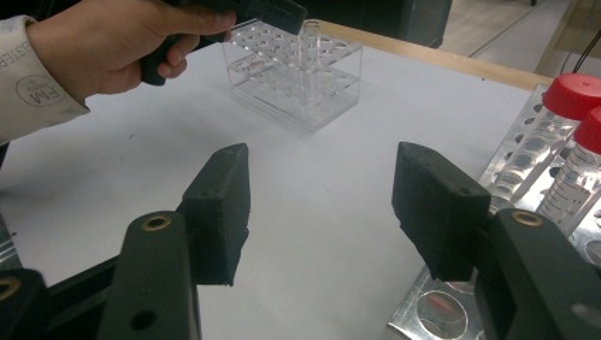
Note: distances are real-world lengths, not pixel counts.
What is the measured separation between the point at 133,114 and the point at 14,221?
0.555 ft

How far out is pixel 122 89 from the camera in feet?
0.843

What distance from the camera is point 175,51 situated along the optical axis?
25.4 centimetres

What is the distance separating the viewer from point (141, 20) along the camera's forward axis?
0.711 feet

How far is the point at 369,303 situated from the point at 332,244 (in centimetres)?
5.0

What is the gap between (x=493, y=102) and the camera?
1.176 ft

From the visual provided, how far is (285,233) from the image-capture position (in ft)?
0.797

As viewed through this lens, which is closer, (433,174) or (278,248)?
(433,174)

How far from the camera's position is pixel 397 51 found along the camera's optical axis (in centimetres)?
52.0

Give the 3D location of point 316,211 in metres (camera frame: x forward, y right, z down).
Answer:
(0.257, 0.014, 0.035)

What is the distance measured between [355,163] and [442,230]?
220 millimetres

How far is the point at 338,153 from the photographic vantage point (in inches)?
12.13

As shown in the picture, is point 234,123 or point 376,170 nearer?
point 376,170

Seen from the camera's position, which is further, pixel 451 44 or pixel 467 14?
pixel 467 14

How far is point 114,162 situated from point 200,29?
6.89 inches

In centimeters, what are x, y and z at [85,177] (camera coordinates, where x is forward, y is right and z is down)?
(30.1, -21.1, 0.8)

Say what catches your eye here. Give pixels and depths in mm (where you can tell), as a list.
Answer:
- clear tube (309, 43)
- clear acrylic rack (298, 70)
- metal rack (438, 303): 126 mm

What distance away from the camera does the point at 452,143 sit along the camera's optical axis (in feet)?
1.019
